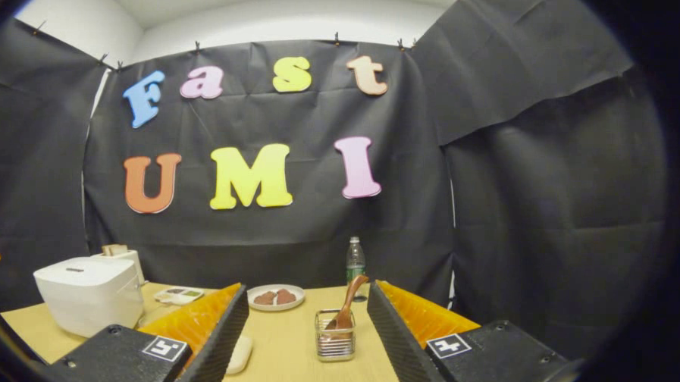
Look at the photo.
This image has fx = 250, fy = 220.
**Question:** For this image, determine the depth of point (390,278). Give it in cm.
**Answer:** 101.2 centimetres

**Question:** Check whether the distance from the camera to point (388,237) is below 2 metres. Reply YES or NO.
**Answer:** YES

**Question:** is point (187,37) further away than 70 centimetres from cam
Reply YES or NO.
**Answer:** YES

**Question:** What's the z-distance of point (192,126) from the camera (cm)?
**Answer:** 95.1 centimetres

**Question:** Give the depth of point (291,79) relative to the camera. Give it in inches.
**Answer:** 43.4 inches

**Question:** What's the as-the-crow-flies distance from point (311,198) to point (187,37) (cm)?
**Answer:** 166.9 centimetres

